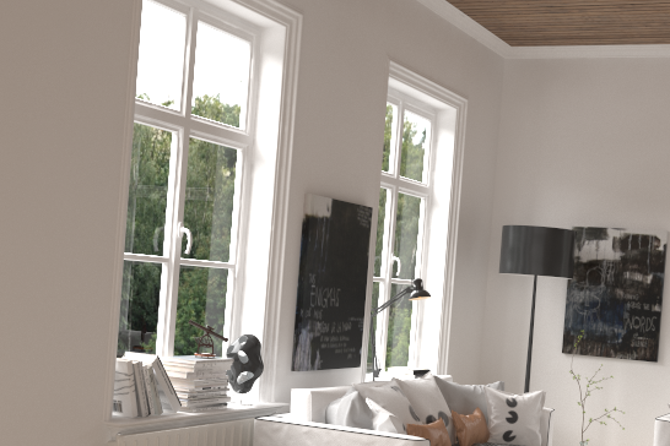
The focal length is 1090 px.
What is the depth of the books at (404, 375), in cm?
696.9
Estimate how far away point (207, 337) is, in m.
4.881
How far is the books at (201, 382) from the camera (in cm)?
492.6
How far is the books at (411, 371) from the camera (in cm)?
695.9
